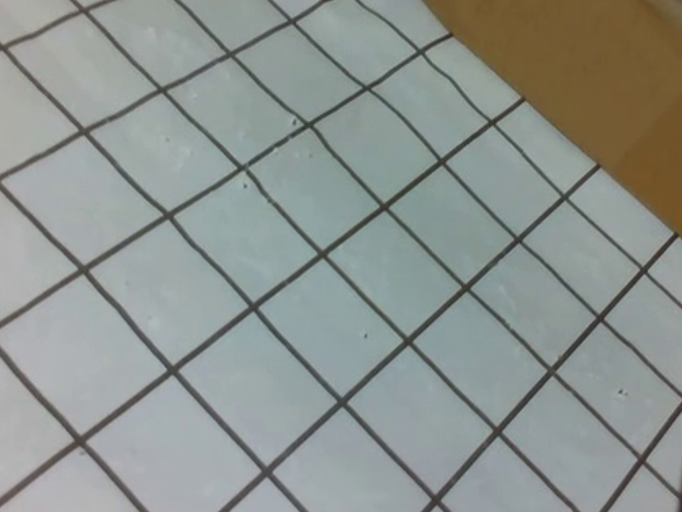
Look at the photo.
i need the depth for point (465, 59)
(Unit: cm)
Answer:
about 47 cm
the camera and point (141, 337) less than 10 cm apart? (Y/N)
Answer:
N
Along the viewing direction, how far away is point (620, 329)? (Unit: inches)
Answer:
about 17 in
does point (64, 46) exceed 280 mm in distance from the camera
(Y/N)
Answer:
Y
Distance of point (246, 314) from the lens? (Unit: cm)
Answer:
about 37 cm
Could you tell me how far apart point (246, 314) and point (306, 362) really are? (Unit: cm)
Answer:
about 3 cm
